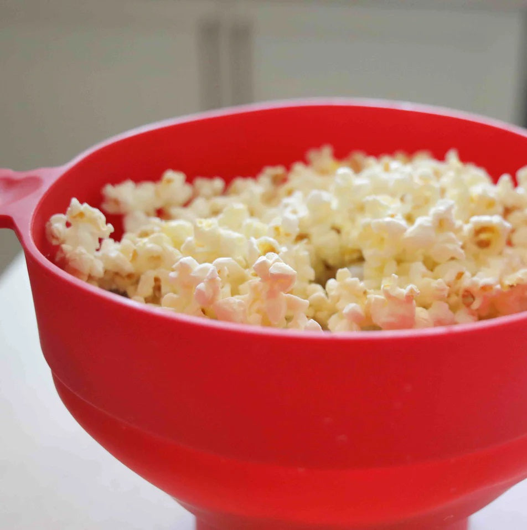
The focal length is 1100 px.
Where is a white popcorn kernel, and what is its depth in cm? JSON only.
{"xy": [231, 309], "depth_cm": 41.1}
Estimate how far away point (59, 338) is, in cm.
40.3
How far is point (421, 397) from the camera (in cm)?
37.1
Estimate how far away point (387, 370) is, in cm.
36.7
